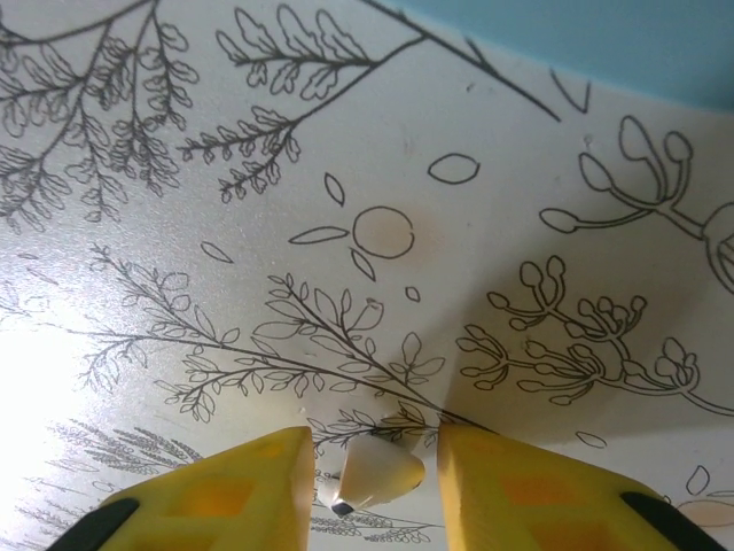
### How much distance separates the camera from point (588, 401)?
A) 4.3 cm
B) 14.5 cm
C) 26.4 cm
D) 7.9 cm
D

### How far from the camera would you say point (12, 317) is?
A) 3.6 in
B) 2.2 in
A

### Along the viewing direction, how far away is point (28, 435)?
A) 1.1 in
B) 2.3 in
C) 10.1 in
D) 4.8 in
D

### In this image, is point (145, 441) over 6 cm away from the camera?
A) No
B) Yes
B

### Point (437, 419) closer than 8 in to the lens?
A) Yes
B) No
A

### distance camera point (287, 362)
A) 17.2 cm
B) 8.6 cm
B

